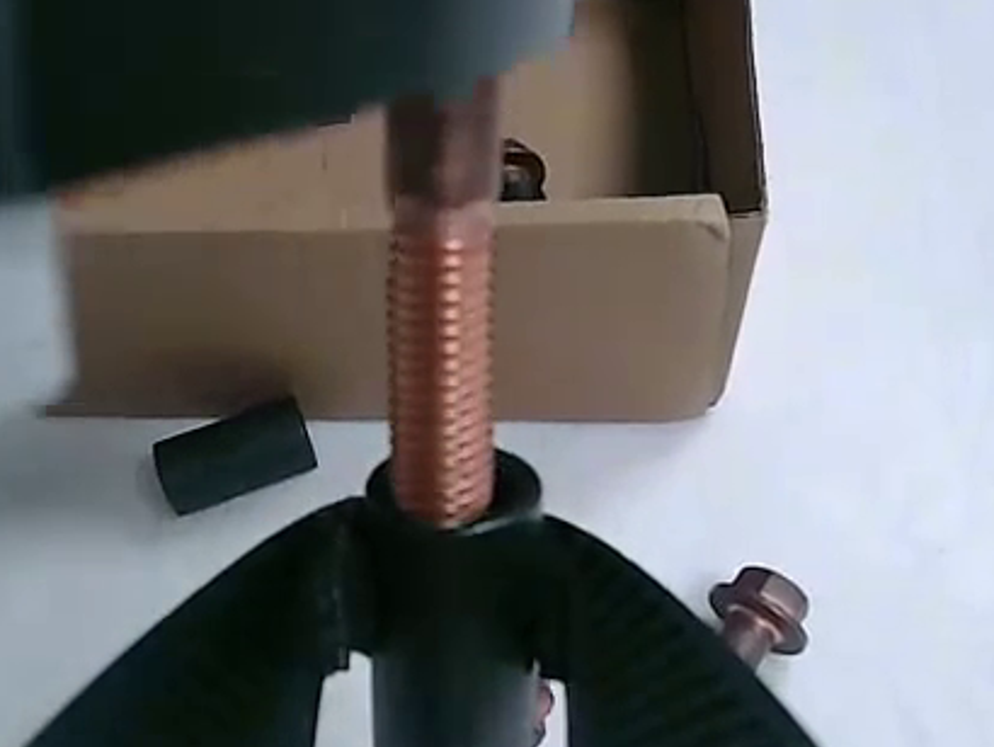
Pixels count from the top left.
wondering how long the loose sleeve at (233, 457) is
I need it in cm. A rough figure will do.
Answer:
3 cm.
Width across the loose sleeve at (233, 457), please. I need it in cm. A rough figure will do.
Answer:
2 cm.
Please tell me the depth of the cardboard box at (583, 318) as seen from the camera.
a: 23 cm b: 45 cm c: 32 cm
Answer:
a
Let me know the depth of the black sleeve at (456, 677).
a: 6 cm b: 3 cm c: 12 cm d: 1 cm
Answer:
c
